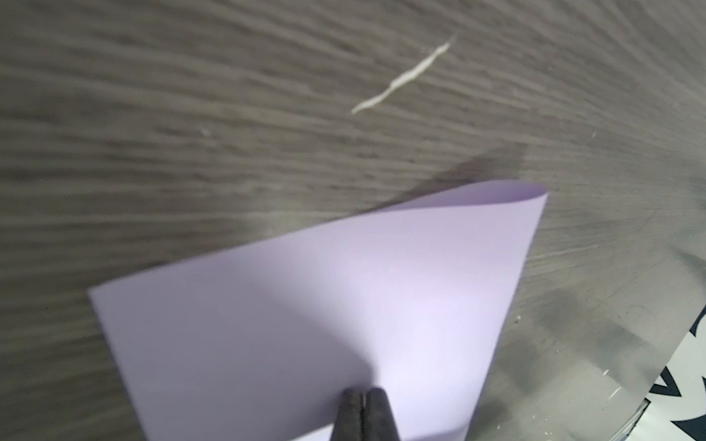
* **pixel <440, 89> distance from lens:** 2.7 inches
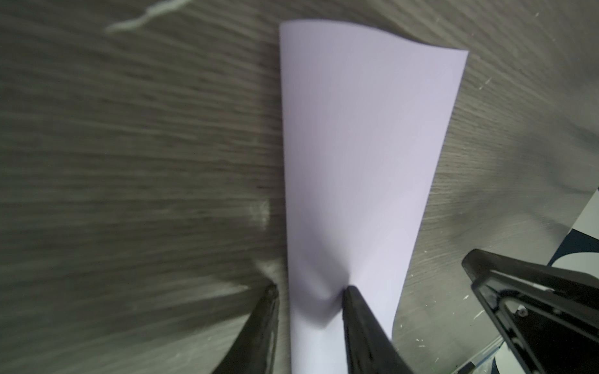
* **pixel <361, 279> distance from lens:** 4.3 inches
